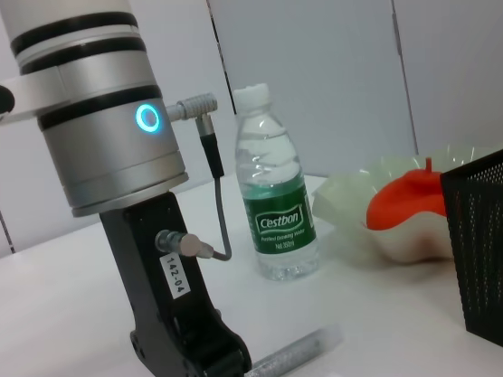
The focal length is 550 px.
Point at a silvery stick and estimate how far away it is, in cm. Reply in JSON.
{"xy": [290, 359], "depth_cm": 36.7}
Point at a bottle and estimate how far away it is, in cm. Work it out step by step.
Position in the image: (273, 210)
Edges: (248, 86), (294, 277)
Size in pixels = √((294 - 248)² + (277 - 86)²) = 196 px
Physical size ≈ 17.8 cm
Distance from the camera = focal length × physical size / size in pixels = 550 × 17.8 / 196 = 49.9 cm
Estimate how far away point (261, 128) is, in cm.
48.7
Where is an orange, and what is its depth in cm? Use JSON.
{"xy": [407, 200], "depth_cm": 47.9}
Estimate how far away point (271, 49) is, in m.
0.837
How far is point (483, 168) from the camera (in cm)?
36.3
